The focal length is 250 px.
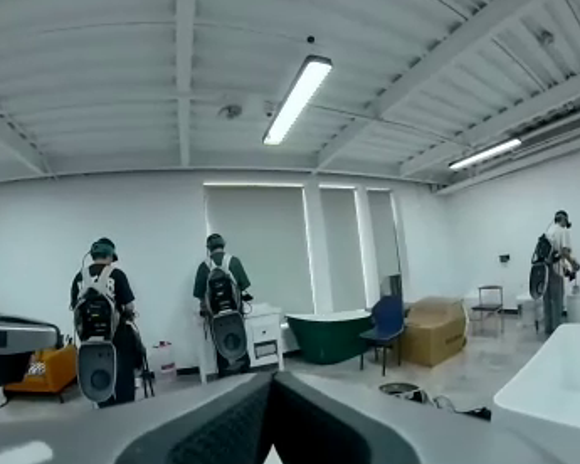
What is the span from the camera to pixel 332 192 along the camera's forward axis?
170.22 inches

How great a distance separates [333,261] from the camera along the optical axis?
13.549 ft

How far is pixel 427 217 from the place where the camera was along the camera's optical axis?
16.250 feet

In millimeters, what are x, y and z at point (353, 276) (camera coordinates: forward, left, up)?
(4246, -1093, -753)

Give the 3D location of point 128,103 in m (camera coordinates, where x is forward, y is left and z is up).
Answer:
(1.919, 1.432, 1.184)

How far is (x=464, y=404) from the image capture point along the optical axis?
168.2 cm

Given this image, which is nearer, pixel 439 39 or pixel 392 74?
pixel 439 39

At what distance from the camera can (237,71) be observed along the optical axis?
6.406 ft

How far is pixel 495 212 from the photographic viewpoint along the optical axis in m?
4.10

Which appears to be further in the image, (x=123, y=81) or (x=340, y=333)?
(x=340, y=333)

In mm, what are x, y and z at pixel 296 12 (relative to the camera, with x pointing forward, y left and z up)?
(1447, -67, 1497)

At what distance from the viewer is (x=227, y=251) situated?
3511mm

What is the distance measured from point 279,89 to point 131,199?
2.38 metres

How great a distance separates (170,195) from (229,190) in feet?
2.78

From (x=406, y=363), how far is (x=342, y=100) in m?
3.12

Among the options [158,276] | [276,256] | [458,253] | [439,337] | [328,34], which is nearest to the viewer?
[328,34]

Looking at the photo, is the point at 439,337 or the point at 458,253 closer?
the point at 439,337

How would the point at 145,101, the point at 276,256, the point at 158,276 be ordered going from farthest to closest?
the point at 276,256, the point at 158,276, the point at 145,101

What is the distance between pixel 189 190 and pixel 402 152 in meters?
3.42

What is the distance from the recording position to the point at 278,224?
12.682 feet

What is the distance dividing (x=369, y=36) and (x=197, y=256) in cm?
308.6

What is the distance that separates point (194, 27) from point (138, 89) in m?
0.84

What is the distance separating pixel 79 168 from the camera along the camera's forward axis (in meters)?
2.66
